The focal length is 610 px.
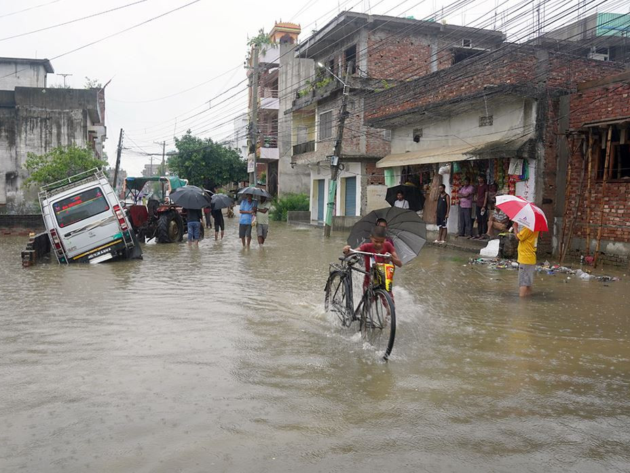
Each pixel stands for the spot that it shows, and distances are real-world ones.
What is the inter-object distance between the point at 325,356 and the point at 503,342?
7.28 ft

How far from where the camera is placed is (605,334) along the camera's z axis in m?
7.57

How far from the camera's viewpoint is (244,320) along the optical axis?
7.96m

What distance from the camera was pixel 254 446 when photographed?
402 cm

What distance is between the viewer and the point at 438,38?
93.5ft

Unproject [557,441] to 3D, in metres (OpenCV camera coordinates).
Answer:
(1.65, 1.39, 4.20)

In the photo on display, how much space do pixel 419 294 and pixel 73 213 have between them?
8.12 metres

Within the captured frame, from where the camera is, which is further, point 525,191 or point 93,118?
point 93,118

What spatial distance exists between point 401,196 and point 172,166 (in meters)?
30.5

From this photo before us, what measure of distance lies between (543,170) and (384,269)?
10.8m

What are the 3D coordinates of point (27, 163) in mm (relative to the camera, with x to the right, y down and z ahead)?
(-14218, -3611, 29297)

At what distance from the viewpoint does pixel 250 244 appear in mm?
18847

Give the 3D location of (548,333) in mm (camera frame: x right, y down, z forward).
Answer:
(2852, 1186, 7558)

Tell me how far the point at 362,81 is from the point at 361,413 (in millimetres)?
24521

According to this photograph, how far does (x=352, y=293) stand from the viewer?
23.4 ft

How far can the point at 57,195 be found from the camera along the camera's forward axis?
45.1 feet

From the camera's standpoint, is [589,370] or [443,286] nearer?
[589,370]

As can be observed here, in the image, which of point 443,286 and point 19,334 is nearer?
point 19,334

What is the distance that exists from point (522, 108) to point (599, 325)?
964 centimetres

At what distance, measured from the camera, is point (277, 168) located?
4358 centimetres

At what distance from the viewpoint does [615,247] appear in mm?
13816

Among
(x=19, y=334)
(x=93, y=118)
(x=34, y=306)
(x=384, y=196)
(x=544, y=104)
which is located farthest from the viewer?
(x=93, y=118)

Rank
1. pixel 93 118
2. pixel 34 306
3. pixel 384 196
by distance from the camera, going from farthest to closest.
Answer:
pixel 93 118
pixel 384 196
pixel 34 306
